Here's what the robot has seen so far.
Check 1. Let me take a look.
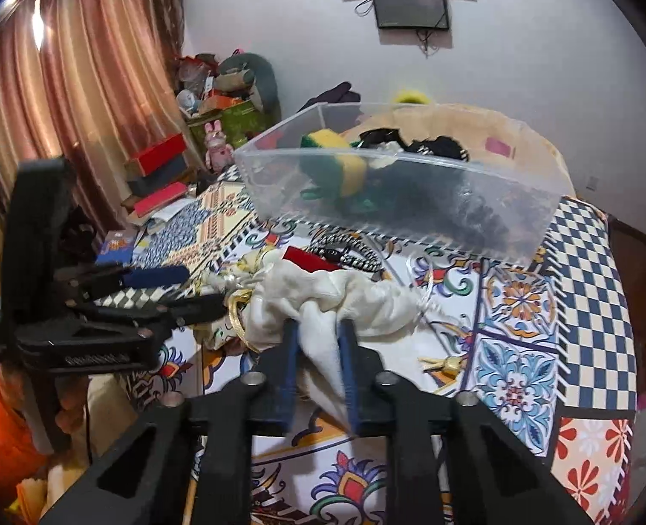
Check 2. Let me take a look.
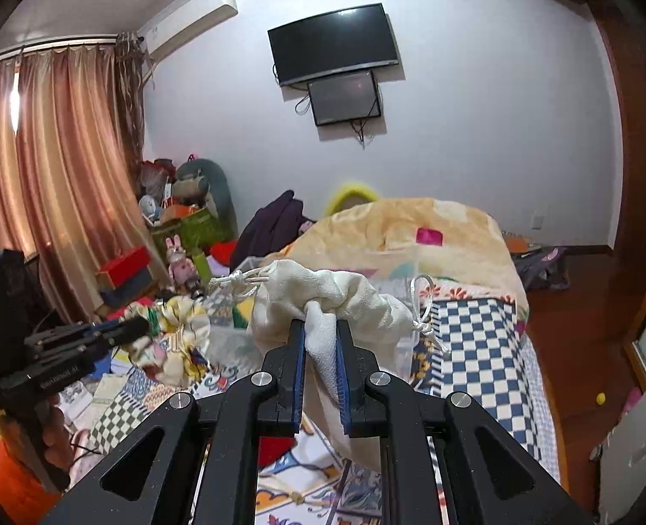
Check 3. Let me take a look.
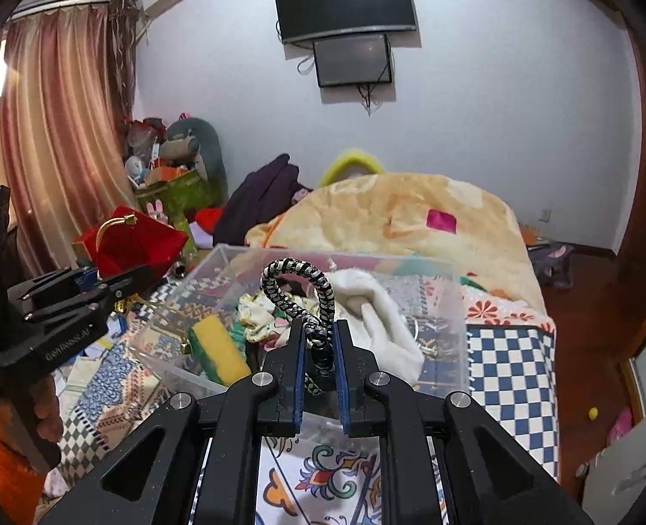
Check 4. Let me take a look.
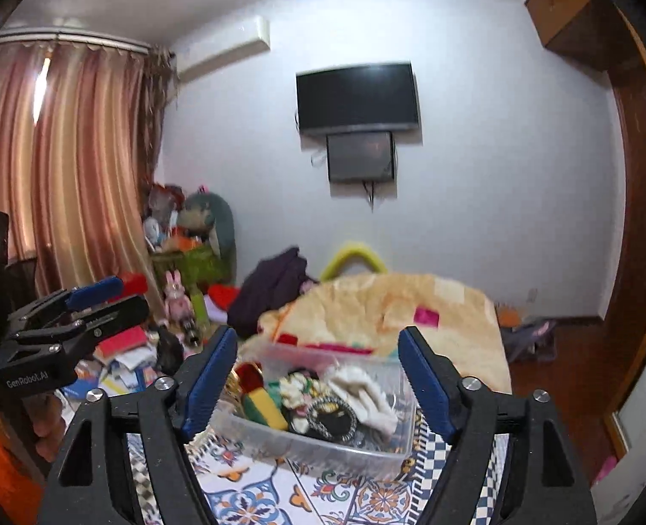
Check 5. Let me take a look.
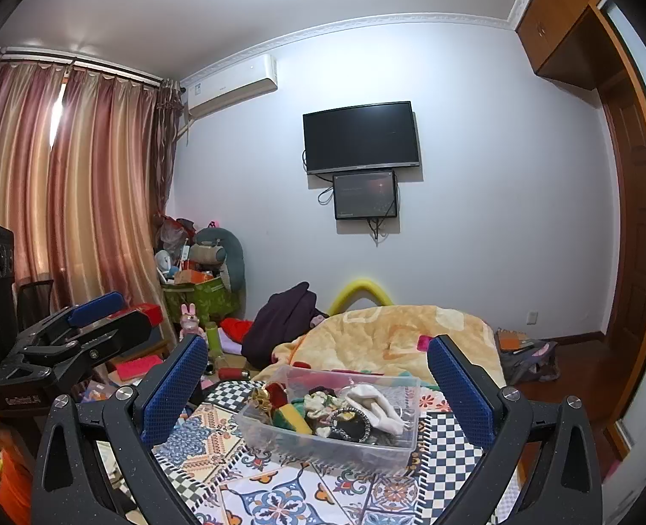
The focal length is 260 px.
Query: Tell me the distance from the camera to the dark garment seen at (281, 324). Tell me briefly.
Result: The depth is 105 cm.
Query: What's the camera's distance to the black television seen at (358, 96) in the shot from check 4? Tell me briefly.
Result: Maybe 132 cm.
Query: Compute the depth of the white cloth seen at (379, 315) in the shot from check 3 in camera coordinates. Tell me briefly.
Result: About 18 cm from the camera.
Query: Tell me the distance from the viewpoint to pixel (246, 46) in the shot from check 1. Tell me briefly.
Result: About 135 cm from the camera.
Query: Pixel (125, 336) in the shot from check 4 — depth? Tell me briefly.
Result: Its depth is about 81 cm.
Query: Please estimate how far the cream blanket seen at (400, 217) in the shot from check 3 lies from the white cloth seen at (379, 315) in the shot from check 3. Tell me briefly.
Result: The distance is about 54 cm.
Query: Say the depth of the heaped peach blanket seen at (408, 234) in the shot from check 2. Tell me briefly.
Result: About 77 cm.
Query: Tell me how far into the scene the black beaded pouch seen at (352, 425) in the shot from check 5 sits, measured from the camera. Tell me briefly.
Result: Roughly 32 cm from the viewpoint.
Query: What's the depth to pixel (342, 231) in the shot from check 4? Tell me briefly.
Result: It's roughly 168 cm from the lens.
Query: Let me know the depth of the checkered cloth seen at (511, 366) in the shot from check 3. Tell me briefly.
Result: I'd estimate 19 cm.
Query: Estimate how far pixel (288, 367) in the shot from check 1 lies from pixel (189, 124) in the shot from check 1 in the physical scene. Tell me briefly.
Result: My estimate is 190 cm.
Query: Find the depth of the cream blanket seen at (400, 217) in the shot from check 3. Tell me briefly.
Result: Estimated at 67 cm.
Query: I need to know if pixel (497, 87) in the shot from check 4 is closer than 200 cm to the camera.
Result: yes
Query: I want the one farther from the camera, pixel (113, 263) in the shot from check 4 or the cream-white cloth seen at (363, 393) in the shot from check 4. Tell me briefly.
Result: It's pixel (113, 263) in the shot from check 4.
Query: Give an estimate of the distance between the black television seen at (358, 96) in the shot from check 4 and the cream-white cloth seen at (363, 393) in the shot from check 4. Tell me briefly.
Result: ~154 cm
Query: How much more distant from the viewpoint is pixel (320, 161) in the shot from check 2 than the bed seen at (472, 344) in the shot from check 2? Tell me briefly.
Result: By about 133 cm.
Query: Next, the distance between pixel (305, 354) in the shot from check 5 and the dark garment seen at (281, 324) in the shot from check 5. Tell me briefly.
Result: Roughly 22 cm in a straight line.
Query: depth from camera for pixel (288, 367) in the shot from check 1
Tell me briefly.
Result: The depth is 8 cm.
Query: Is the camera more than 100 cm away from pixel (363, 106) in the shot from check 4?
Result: yes
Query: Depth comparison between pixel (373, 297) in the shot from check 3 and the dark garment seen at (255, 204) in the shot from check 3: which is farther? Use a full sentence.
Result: It's the dark garment seen at (255, 204) in the shot from check 3.
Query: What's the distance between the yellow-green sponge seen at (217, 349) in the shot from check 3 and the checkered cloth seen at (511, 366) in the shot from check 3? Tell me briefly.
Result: The distance is about 26 cm.
